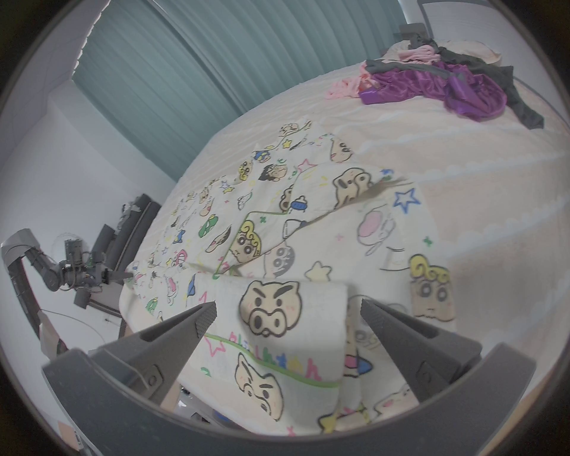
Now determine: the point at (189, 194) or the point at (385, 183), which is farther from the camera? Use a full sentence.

Between the point at (189, 194) and the point at (385, 183), the object deeper in the scene is the point at (189, 194).

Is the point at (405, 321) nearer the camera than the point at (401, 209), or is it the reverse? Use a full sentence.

Between the point at (405, 321) and the point at (401, 209), the one closer to the camera is the point at (405, 321).

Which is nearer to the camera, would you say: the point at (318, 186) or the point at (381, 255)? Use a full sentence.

Measured from the camera, the closer of the point at (318, 186) and the point at (381, 255) is the point at (381, 255).

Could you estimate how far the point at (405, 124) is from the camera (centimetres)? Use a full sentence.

Looking through the camera, the point at (405, 124) is about 16.5 cm away.

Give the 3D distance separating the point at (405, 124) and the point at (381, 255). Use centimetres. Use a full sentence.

The distance from the point at (405, 124) to the point at (381, 255) is 21.4 cm.

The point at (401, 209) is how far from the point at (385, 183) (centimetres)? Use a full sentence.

Measured point to point, the point at (385, 183) and the point at (401, 209) are 3.2 cm apart.

